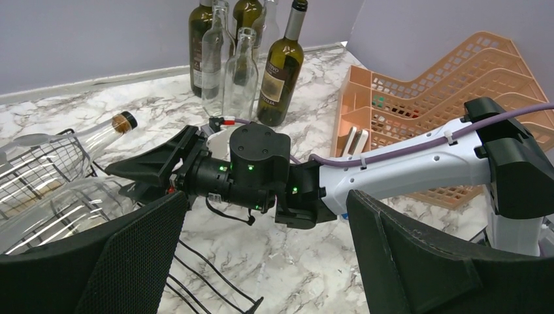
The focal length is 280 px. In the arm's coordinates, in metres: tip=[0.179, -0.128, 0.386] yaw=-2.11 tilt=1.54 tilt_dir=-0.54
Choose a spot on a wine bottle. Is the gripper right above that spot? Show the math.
Wine bottle: at (45, 160)
Spot straight below the gripper: below the image
Error right in the image ≈ -0.273 m
Error up in the image ≈ 0.165 m
Image right, in the arm's axes = (cos(yaw), sin(yaw)) = (cos(-2.11), sin(-2.11)) = (-0.513, -0.858)
Image up, in the arm's axes = (-sin(yaw), cos(yaw)) = (0.858, -0.513)
Move = error right · image right + error up · image up = -0.273 · (-0.513, -0.858) + 0.165 · (0.858, -0.513) = (0.282, 0.150) m
Goal = tip + move = (0.179, -0.128) + (0.282, 0.150) = (0.461, 0.022) m
Distance to move = √(0.282² + 0.150²) = 0.319 m
Lined up (within 0.02 m)? 0.319 ≥ 0.02, so no
